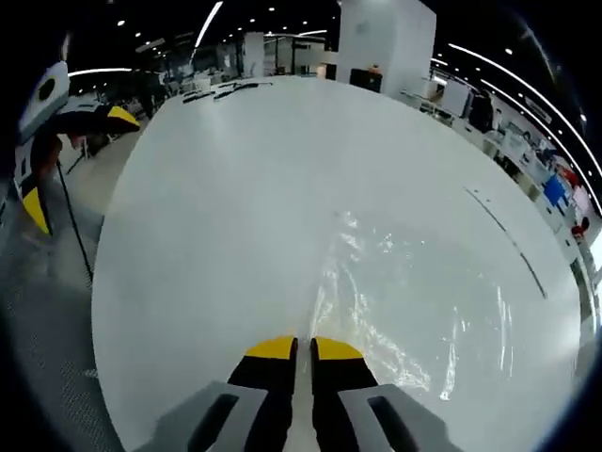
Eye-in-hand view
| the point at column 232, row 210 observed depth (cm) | 20 |
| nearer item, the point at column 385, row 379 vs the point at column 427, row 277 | point at column 385, row 379 |
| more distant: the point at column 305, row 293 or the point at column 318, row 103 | point at column 318, row 103 |
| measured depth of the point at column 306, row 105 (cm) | 49 |
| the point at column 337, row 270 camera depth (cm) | 17 |
